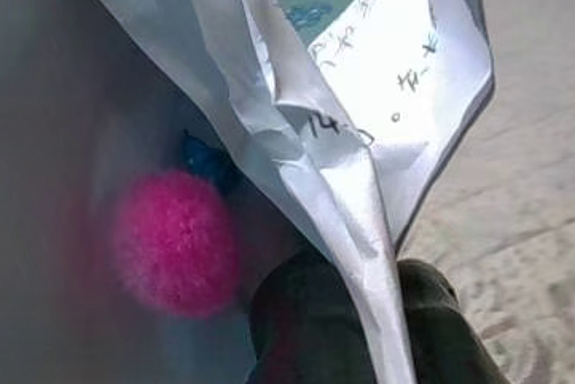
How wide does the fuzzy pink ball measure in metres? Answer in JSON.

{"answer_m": 0.019}

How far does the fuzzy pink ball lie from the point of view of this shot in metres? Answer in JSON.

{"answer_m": 0.099}

